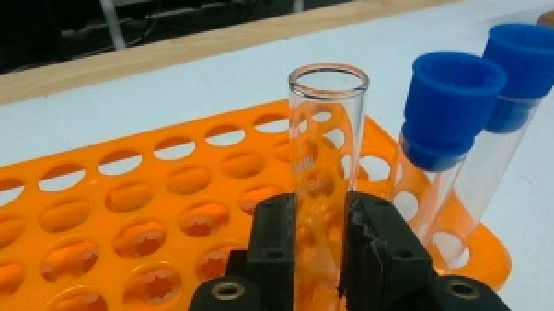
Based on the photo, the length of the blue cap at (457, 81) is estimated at 0.022 m.
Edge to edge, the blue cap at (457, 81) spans 0.014 m.
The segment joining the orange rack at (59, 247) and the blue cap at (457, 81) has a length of 0.129 m.
